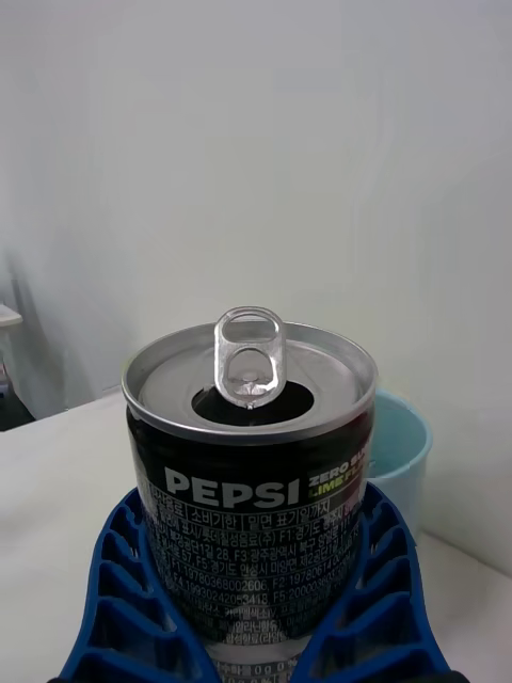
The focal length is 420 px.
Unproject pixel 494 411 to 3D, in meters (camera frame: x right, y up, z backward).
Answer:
(0.243, -0.067, -0.417)

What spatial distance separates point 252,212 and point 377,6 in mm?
276

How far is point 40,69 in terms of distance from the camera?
106.4 cm

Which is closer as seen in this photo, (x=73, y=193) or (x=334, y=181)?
(x=334, y=181)

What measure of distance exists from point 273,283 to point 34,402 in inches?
92.45

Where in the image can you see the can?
(252, 471)

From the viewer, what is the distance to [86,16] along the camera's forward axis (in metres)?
0.813

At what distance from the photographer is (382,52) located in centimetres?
40.2

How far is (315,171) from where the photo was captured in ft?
1.645

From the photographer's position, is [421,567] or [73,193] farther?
[73,193]

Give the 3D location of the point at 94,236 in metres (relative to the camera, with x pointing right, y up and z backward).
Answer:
(-0.409, 0.282, -1.089)

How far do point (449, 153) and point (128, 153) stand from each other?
0.656 metres

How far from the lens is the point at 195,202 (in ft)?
2.307

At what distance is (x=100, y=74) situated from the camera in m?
0.832

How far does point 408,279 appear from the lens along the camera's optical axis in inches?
17.68

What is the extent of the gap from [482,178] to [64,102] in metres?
1.013

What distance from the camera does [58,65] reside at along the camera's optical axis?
97.5 cm

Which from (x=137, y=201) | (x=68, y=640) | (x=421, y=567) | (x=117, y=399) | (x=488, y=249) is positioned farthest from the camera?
(x=117, y=399)
